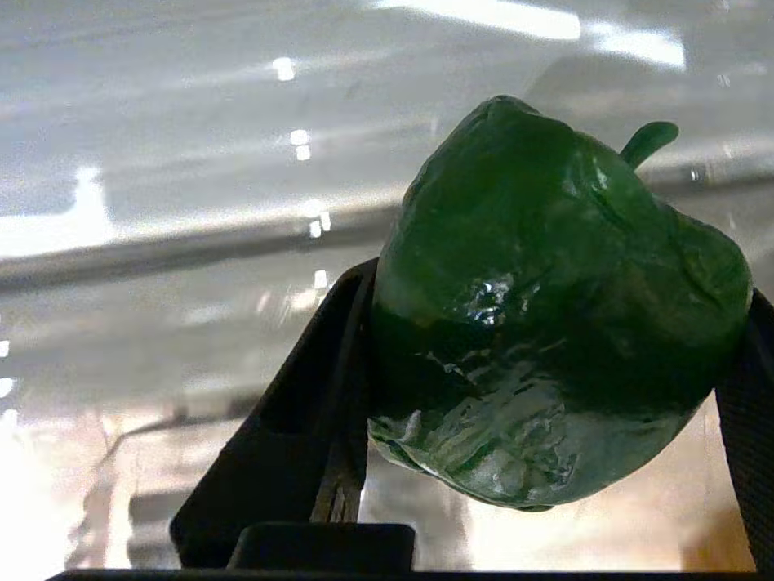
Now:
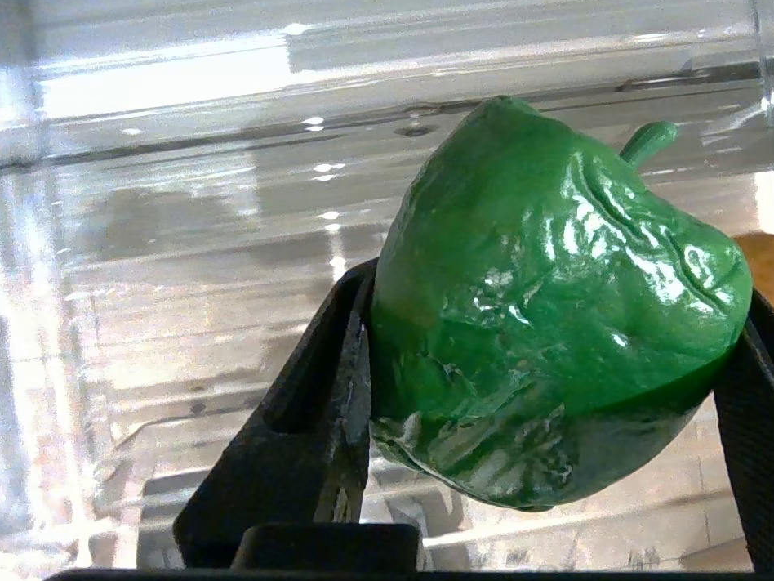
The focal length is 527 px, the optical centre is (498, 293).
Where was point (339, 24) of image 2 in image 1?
[168, 156]
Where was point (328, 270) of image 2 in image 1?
hidden
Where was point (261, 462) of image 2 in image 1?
on the gripper
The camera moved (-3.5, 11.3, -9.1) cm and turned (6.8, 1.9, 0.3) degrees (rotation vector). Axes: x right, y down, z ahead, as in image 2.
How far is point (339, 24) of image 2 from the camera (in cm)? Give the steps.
Same point in image 1: (168, 156)
Lens distortion: small
With the camera's turn undone = (168, 156) rotated by (-6.8, -1.9, -0.3) degrees = (151, 221)
Shift in y = 221 - 24 = 197 px
Pixels from centre = 221 - 293 = -72 px
Depth = (focal length * move down - pixels from centre * move ahead) / shift = (527 * 11.3 - (-72) * (-9.1)) / 197 = (5955.1 - 655.2) / 197 = 5299.9 / 197 = 26.9 cm
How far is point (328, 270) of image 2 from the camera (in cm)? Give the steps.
Same point in image 1: hidden, so can't triangulate
Estimated depth: about 26.3 cm
